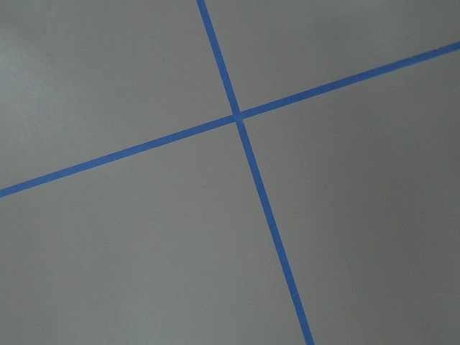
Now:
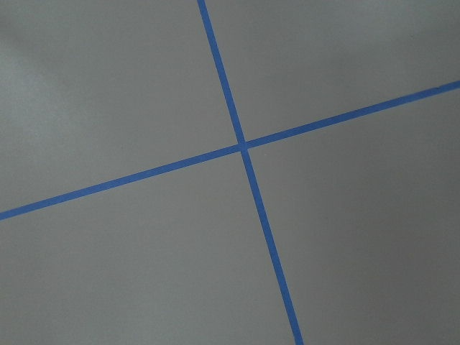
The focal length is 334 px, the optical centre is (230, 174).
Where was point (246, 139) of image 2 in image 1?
[240, 109]
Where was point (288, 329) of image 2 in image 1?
[289, 300]
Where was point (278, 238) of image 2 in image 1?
[276, 210]
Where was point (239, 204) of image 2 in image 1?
[236, 176]
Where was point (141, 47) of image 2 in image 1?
[127, 15]
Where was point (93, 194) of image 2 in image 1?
[84, 171]
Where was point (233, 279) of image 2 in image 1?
[232, 252]
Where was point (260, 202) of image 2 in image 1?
[257, 173]
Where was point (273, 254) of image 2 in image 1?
[272, 226]
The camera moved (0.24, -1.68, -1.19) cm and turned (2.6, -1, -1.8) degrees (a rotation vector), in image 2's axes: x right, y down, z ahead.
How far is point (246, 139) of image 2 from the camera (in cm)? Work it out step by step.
In image 1: (240, 109)
Lens distortion: small
Corrected for the turn = (240, 109) rotated by (-2.6, 1, 1.8) degrees = (248, 125)
Shift in y = 125 - 139 = -14 px
Pixels from centre = 125 - 174 = -49 px
Depth = (focal length · move down - pixels from centre · move ahead) / shift = (334 · (-1.68) - (-49) · (-1.19)) / (-14) = (-561.12 - 58.31) / (-14) = -619.43 / (-14) = 44.2 cm
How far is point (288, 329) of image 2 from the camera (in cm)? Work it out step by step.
In image 1: (289, 300)
Lens distortion: small
Corrected for the turn = (289, 300) rotated by (-2.6, 1, 1.8) degrees = (292, 320)
Shift in y = 320 - 329 = -9 px, too small to triangulate
Depth ≈ 43.1 cm
